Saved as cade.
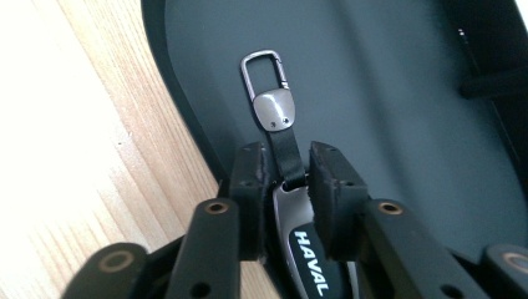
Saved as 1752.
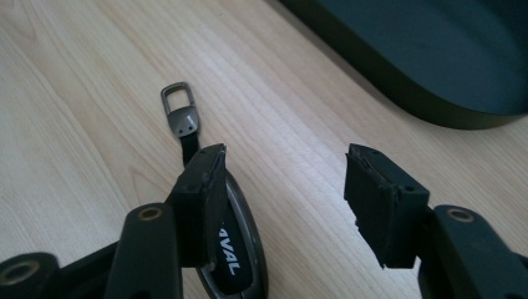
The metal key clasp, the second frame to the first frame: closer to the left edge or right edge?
right edge
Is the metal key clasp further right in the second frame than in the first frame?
no
